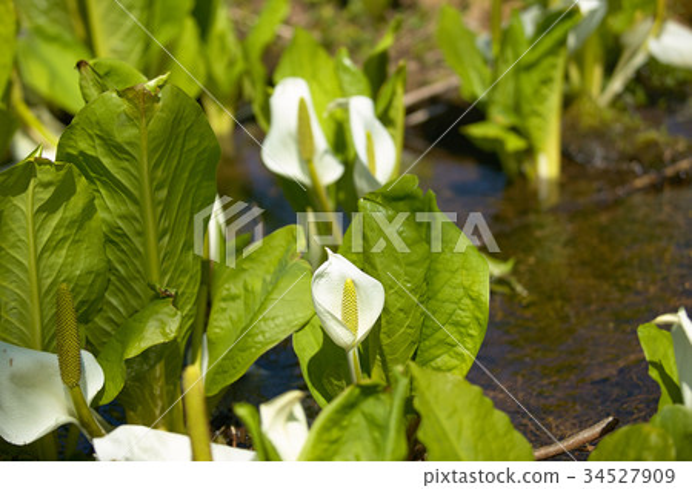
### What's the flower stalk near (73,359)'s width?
approx. 1.9 centimeters

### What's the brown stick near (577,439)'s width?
approx. 1.2 centimeters

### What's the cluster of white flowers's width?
approx. 15.8 centimeters

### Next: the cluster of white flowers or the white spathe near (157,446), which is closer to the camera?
the white spathe

